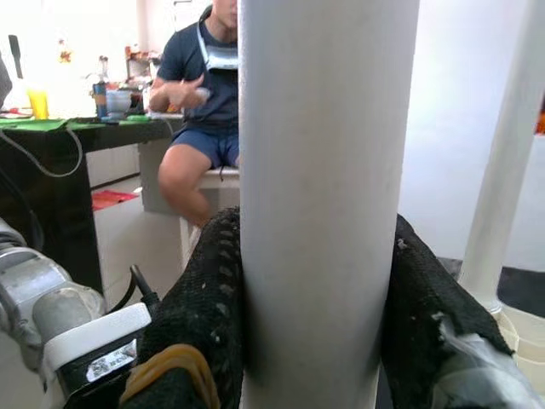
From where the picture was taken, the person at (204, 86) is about 104 cm away.
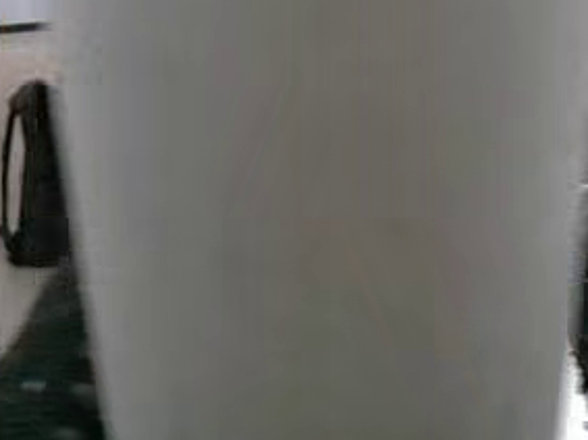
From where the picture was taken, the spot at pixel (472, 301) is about 5 cm away.
